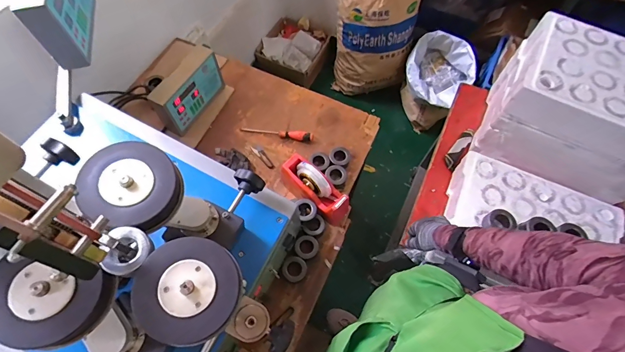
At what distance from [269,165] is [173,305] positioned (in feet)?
1.985

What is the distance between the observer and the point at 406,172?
172.4 cm

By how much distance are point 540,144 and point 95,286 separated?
966mm

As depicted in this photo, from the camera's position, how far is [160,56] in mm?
1169

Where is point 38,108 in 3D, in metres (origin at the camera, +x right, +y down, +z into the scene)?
(-0.621, -0.152, 0.775)

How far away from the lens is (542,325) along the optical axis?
26.8cm

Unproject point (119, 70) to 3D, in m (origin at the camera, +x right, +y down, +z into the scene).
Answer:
(-0.579, -0.315, 1.026)

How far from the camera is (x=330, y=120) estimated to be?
1071 mm

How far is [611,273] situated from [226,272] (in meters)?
0.411

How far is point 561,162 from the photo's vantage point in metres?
0.869

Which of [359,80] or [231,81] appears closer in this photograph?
[231,81]

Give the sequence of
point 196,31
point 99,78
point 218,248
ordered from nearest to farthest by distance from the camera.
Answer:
point 218,248 < point 99,78 < point 196,31

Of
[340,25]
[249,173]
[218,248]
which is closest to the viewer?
[218,248]

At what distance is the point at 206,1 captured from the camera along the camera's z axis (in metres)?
1.373

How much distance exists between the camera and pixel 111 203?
0.473 meters

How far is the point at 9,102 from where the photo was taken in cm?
74.5

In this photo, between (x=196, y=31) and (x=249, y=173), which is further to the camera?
(x=196, y=31)

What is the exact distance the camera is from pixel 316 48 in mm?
1806

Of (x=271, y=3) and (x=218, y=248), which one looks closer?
(x=218, y=248)

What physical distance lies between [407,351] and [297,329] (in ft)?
1.601

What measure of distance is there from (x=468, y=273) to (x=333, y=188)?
1.301 ft

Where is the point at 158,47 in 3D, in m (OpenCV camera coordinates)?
(-0.516, -0.431, 1.146)

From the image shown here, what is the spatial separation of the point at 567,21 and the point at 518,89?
0.256 m
